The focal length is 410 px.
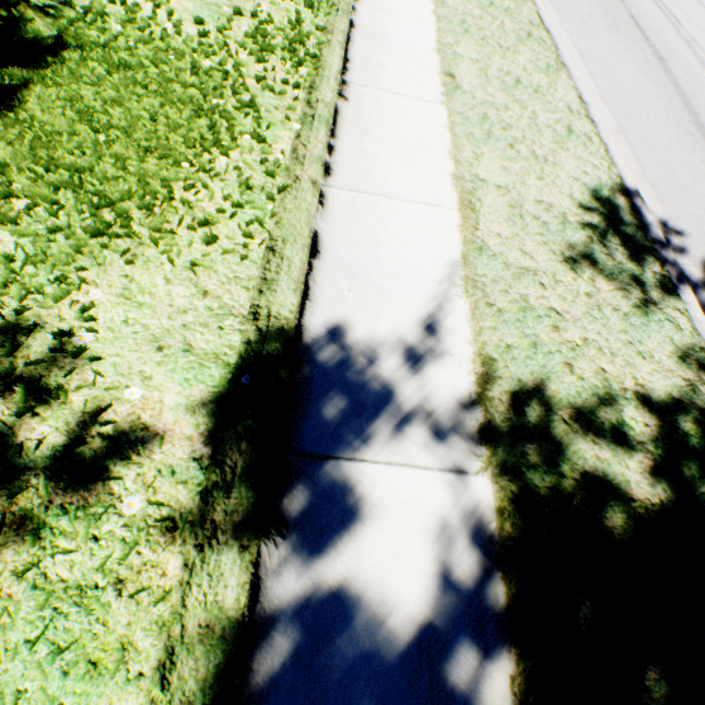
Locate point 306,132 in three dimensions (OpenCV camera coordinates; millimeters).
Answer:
(-417, -2046, 3687)

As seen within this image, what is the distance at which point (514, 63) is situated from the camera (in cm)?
524

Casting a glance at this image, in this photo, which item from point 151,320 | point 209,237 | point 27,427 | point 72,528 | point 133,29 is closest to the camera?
point 72,528

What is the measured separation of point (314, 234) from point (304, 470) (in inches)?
67.7

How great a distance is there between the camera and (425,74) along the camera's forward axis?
4654 mm

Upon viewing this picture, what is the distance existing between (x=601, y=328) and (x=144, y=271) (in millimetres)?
3278

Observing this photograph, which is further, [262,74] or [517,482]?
[262,74]

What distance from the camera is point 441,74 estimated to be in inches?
186

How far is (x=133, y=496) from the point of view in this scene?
2000 millimetres

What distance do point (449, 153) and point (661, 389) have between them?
2.76 m

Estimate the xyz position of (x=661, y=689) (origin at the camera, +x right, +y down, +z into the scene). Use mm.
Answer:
(1420, 1541, 1863)

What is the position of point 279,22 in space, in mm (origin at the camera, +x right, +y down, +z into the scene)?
(-898, -4074, 4853)

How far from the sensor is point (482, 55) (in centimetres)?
521

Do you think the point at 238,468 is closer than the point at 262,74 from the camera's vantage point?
Yes

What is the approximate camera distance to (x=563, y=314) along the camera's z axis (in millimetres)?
2977

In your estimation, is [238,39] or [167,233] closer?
[167,233]

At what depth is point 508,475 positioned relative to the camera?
227 centimetres

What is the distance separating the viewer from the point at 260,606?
1814 millimetres

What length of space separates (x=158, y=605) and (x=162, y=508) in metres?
0.40

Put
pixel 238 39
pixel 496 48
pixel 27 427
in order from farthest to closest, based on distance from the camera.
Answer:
pixel 496 48 → pixel 238 39 → pixel 27 427

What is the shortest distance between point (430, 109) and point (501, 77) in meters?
1.55

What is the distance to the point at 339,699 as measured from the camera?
5.57 feet

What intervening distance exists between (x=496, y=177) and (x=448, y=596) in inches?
138
